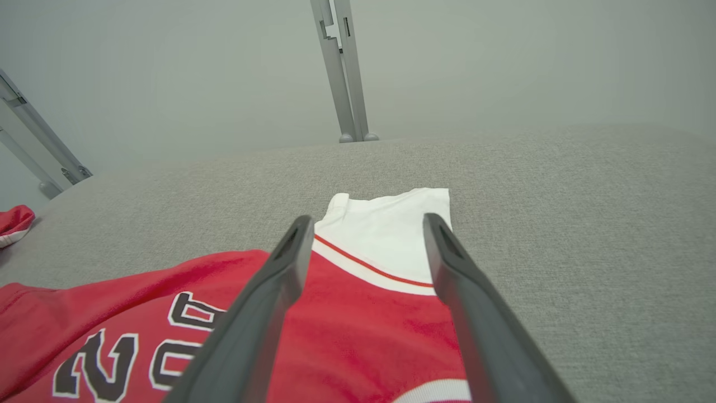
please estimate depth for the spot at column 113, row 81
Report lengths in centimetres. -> 73.2 centimetres
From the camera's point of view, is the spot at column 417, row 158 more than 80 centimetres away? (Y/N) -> N
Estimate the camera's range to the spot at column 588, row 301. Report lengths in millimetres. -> 184 millimetres
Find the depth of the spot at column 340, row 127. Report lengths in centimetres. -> 73.3 centimetres
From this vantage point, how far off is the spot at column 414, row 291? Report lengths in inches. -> 7.9 inches
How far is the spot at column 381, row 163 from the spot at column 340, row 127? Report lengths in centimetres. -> 40.8 centimetres
